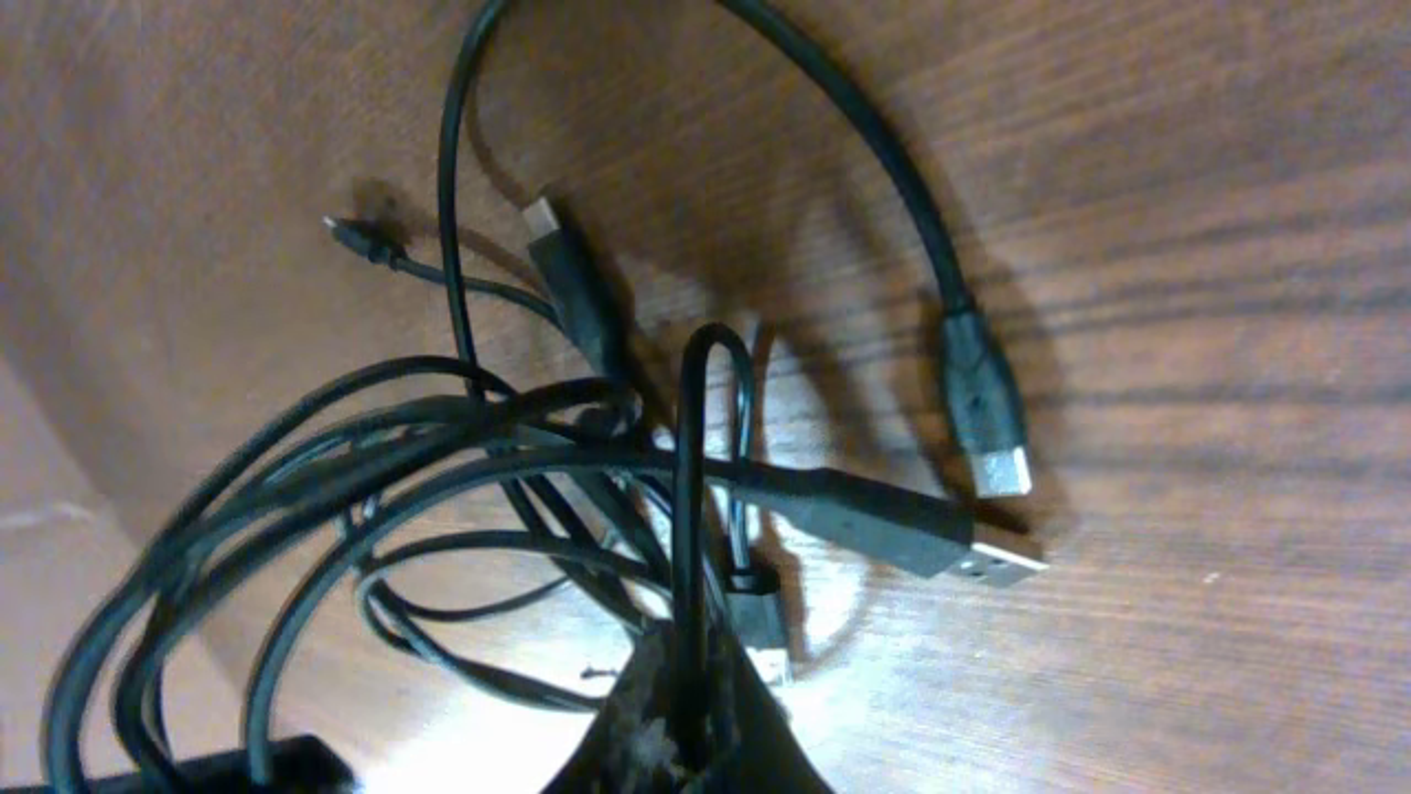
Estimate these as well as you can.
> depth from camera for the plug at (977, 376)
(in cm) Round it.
10 cm from the camera.
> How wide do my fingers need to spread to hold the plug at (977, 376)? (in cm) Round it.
Approximately 1 cm.
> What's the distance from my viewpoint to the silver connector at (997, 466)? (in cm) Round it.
I'd say 11 cm.
